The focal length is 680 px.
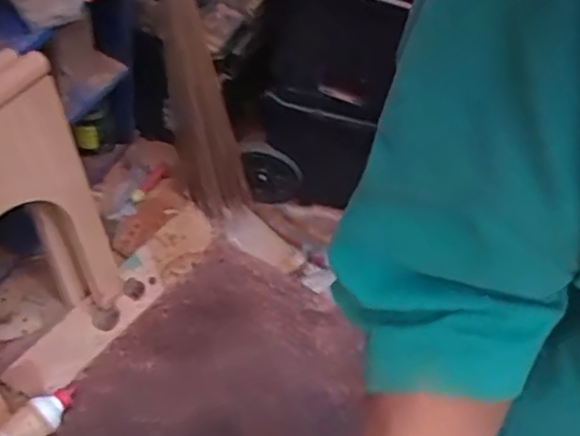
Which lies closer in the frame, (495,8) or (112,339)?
(495,8)

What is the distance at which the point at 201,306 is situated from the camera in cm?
137.7

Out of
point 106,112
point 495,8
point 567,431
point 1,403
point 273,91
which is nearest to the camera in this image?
point 495,8

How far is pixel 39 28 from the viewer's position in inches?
42.34

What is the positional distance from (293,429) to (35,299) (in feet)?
1.835

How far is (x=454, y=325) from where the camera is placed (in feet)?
1.108

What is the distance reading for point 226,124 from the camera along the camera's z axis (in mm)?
1533

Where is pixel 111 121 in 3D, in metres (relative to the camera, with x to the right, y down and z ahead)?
(-0.394, -0.211, 1.453)

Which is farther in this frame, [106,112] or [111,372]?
[106,112]

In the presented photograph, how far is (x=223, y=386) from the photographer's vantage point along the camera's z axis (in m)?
1.277

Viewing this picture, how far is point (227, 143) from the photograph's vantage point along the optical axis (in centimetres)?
154.8

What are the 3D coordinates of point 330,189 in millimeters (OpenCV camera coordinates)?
(89, -65, 1558)

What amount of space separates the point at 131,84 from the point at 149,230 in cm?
32.2

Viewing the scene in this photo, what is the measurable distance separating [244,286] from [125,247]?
0.285 metres

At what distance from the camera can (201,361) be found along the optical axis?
4.258 feet

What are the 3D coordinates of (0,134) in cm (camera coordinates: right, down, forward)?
(-41.2, -11.8, 92.6)

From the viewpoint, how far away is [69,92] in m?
1.278

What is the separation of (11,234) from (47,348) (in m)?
0.247

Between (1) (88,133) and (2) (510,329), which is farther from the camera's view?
(1) (88,133)

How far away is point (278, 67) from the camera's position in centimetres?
140.9

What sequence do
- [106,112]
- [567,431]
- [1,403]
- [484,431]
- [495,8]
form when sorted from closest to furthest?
[495,8]
[484,431]
[567,431]
[1,403]
[106,112]

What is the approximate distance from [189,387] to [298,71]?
0.624 m

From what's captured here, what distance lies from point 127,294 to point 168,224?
0.181 m
